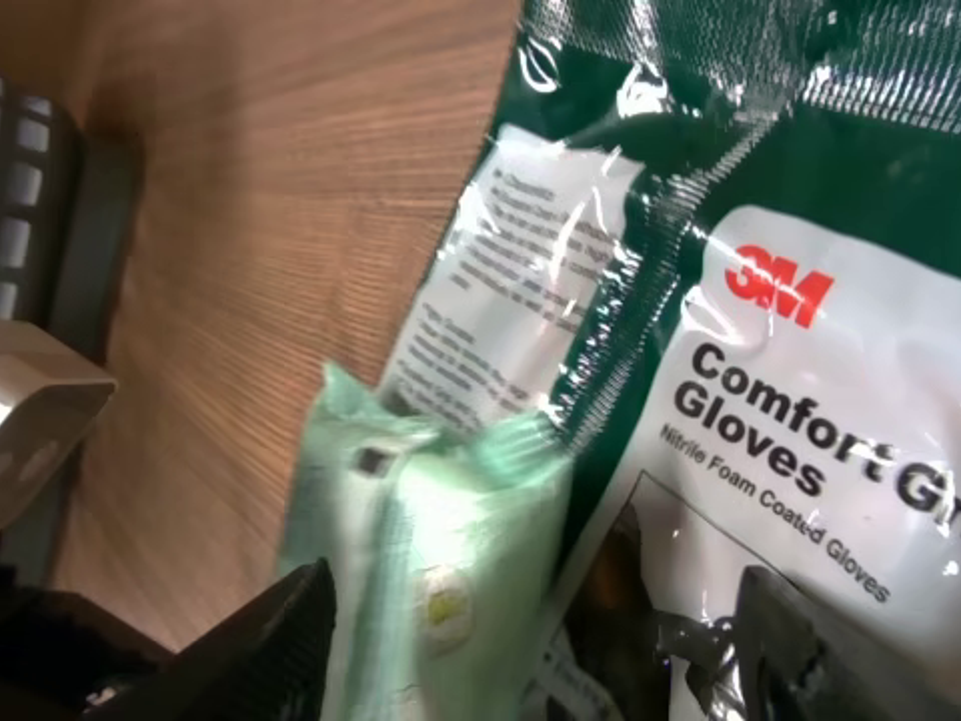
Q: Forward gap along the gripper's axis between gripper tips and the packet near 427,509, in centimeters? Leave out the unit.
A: 1.6
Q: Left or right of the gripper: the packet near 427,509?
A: left
